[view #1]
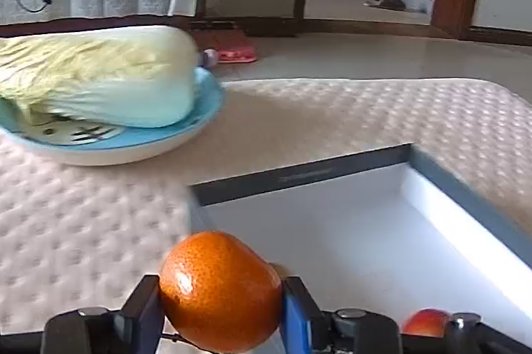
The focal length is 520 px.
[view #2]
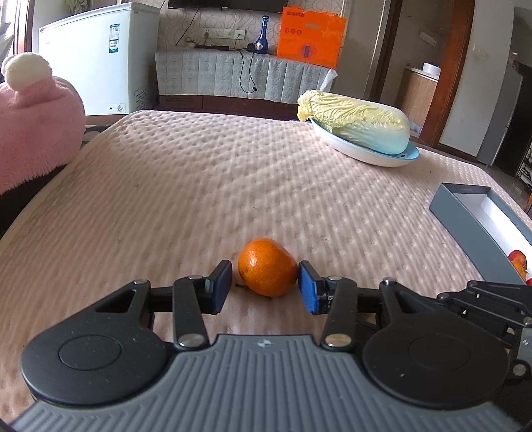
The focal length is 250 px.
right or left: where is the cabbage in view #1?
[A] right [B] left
[B] left
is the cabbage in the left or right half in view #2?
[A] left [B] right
[B] right
